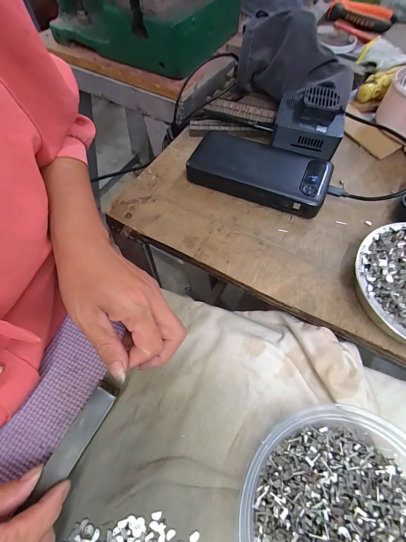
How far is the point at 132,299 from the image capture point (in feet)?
0.64

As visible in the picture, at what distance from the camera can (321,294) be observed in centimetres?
24.7

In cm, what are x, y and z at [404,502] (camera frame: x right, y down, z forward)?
(12.9, 14.8, 16.9)

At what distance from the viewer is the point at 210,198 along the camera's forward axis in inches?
12.03

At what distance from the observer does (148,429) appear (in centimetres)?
21.7

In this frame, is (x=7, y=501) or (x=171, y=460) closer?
(x=7, y=501)

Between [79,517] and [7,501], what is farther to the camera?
[79,517]

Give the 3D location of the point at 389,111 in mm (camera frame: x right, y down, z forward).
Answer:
(235, -200, 332)

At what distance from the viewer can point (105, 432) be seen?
218 mm

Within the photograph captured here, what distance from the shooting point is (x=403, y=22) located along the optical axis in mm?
481

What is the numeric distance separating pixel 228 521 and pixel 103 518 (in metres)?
0.09

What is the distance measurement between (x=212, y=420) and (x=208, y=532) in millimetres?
69

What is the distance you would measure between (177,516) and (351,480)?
12.4 centimetres

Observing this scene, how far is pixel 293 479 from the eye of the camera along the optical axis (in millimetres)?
174

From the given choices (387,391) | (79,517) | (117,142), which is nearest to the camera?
(79,517)

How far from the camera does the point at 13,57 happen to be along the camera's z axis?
17.9 centimetres

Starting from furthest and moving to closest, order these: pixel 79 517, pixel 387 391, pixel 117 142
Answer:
1. pixel 117 142
2. pixel 387 391
3. pixel 79 517

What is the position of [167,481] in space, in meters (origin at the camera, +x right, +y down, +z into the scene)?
(-0.027, 0.159, 0.199)

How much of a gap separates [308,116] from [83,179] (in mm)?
255

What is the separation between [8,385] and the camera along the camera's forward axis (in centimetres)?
21.1

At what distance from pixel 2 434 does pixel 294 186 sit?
13.71 inches

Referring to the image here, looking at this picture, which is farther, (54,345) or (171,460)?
(54,345)

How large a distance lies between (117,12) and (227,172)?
1.394ft
